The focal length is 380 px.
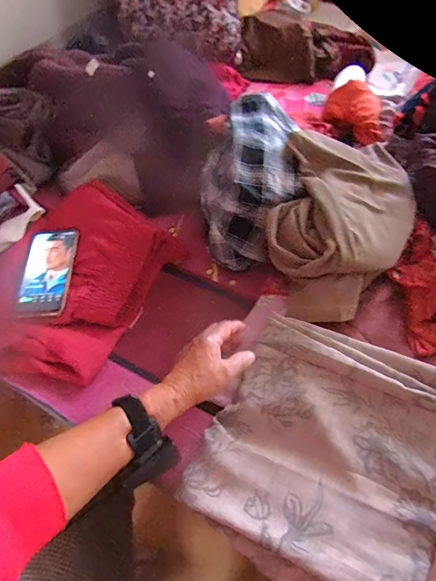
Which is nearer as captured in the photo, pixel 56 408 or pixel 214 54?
pixel 56 408

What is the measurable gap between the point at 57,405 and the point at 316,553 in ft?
1.179

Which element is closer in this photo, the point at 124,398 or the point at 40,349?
the point at 124,398

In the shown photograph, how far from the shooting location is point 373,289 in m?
0.573

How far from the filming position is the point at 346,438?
1.513 ft

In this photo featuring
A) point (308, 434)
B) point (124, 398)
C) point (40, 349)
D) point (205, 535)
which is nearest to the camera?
point (124, 398)

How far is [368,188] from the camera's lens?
60.1 centimetres

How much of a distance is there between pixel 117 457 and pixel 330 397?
0.268 metres

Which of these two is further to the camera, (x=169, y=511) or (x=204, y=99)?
(x=169, y=511)

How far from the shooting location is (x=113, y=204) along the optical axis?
695 mm

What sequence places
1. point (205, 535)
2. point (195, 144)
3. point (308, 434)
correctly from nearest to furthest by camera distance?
point (308, 434), point (195, 144), point (205, 535)

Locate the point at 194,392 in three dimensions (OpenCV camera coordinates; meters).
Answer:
(-0.026, 0.115, 0.424)

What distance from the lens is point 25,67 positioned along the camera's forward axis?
0.751m

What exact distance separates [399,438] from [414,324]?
0.167 metres

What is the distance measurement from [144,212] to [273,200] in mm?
251

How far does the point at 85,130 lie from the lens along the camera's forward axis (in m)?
0.727

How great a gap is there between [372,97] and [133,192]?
22.82 inches

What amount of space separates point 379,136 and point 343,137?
0.080 meters

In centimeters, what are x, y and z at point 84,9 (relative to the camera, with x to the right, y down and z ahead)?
(-36.1, -75.9, 101.7)

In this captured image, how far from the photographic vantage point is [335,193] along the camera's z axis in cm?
57.2

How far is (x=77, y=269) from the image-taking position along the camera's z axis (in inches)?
23.86

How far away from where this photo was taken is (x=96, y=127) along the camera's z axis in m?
0.726

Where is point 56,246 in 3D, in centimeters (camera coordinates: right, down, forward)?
(-26.8, -7.4, 62.8)
